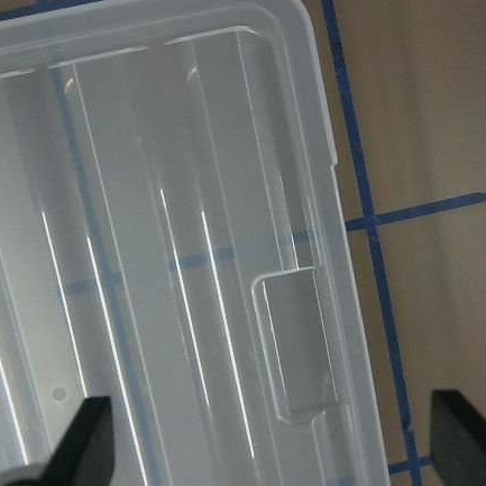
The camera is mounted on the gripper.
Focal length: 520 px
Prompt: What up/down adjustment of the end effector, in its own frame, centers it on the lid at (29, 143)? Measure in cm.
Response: 9 centimetres up

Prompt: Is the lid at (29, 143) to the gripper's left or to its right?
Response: left

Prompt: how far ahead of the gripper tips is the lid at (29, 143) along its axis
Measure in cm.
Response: 25 centimetres

